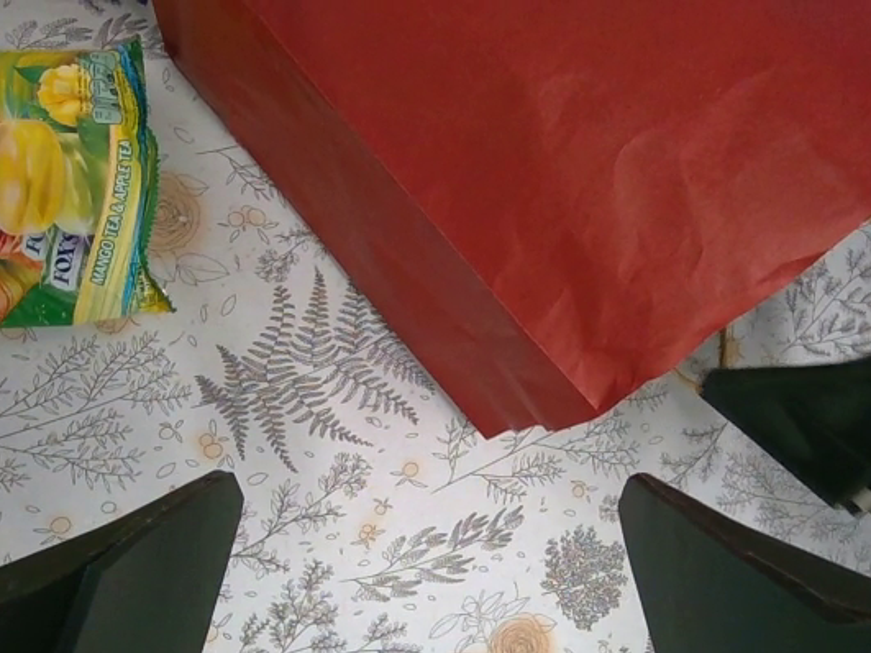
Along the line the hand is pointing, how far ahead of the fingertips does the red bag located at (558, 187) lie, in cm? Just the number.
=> 12.4
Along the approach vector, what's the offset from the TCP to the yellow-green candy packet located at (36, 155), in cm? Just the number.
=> 18.4
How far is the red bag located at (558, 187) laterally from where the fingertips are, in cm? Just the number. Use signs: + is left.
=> -4.5
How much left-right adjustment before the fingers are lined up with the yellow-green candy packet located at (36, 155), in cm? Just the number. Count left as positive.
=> 17.7
